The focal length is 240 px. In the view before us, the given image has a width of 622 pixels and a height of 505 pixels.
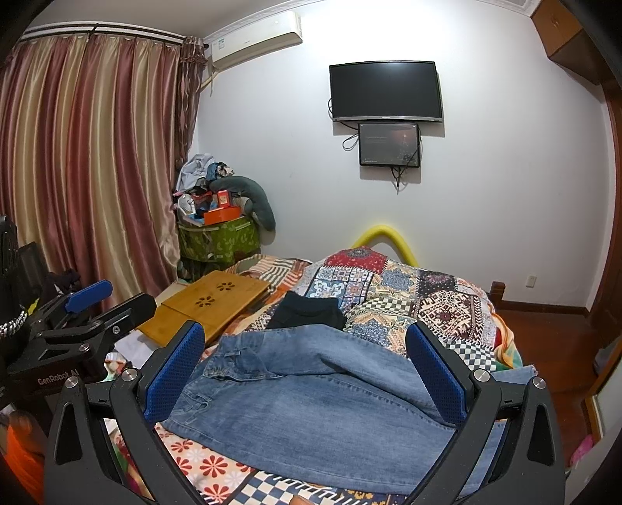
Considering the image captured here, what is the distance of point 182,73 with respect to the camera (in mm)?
1489

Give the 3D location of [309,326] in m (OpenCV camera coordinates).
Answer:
(0.013, 0.159, 0.544)

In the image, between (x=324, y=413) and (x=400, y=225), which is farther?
(x=400, y=225)

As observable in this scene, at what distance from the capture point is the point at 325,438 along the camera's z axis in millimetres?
269

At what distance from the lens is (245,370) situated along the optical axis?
0.48 m

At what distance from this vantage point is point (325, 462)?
9.00 inches

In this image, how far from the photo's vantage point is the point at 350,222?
1.71 metres

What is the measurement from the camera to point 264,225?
6.276 feet

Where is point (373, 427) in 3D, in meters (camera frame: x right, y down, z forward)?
(0.105, 0.258, 0.286)

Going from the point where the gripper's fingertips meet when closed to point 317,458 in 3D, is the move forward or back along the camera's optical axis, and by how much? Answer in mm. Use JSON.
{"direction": "forward", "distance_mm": 106}

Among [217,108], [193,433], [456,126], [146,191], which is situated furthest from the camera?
[217,108]

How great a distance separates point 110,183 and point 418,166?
6.817 feet

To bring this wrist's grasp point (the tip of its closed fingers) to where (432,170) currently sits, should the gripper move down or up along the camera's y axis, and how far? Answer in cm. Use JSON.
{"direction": "up", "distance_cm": 60.6}

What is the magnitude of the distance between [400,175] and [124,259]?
78.31 inches

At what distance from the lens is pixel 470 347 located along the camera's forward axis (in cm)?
46.9

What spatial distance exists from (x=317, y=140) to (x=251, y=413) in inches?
66.18

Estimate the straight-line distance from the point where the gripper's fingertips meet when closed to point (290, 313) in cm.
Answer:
59.7

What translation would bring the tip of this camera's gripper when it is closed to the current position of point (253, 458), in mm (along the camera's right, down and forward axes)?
(-68, 231, 102)

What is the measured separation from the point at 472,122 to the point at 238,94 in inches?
72.44

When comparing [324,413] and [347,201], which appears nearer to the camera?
[324,413]

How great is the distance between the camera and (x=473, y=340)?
19.31 inches

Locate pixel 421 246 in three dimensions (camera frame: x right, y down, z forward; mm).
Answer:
(825, -78, 1548)

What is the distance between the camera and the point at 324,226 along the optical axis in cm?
180.2

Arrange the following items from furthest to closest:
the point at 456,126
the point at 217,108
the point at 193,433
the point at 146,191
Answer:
the point at 217,108 > the point at 146,191 > the point at 456,126 > the point at 193,433

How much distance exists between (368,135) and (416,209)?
0.58m

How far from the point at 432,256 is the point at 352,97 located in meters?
1.22

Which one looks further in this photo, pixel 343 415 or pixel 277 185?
pixel 277 185
